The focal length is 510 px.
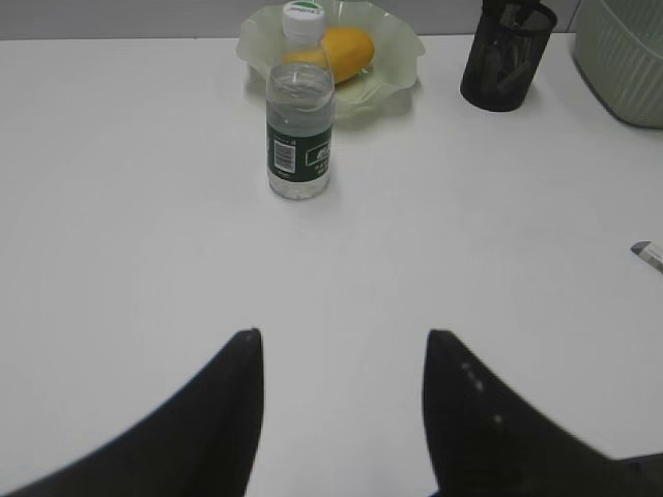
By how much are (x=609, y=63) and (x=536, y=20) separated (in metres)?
0.10

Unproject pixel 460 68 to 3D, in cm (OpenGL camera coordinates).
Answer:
(16.4, 20.8, -65.5)

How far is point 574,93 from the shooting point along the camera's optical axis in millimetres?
629

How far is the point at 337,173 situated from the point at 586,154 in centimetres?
27.1

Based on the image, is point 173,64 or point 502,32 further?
point 173,64

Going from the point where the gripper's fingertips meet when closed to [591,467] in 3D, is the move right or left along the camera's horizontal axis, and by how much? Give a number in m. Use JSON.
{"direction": "right", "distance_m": 0.031}

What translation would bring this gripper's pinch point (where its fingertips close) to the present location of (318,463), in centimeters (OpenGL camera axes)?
(-1.1, -10.7, -19.5)

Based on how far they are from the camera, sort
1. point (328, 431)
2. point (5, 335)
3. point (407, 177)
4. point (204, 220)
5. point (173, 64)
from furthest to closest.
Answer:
point (173, 64)
point (407, 177)
point (204, 220)
point (5, 335)
point (328, 431)

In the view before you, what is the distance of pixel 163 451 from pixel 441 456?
0.06m

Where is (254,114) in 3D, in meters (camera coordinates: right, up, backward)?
(-0.084, 0.127, -0.555)

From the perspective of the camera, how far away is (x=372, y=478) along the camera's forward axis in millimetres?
311

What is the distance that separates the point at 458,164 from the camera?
1.709 feet

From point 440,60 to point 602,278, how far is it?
36.2 centimetres

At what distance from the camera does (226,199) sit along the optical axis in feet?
1.52

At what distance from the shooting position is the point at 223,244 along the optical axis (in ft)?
1.40

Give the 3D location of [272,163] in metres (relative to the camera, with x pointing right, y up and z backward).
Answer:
(-0.051, 0.058, -0.436)

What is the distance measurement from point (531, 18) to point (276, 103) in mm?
345

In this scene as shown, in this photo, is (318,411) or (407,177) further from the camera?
(407,177)

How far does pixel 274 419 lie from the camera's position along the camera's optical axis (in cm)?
33.1

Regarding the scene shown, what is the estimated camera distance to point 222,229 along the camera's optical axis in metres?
0.44

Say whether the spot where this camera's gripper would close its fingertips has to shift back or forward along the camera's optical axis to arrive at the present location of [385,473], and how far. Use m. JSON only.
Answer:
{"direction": "forward", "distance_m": 0.194}

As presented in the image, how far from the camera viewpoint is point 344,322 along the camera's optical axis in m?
0.38

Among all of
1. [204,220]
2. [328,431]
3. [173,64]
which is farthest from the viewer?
[173,64]

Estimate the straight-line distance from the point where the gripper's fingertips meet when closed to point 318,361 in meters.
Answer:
0.25

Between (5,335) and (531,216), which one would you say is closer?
(5,335)

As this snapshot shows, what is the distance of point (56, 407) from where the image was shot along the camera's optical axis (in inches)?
12.91

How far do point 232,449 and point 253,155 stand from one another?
43.5 centimetres
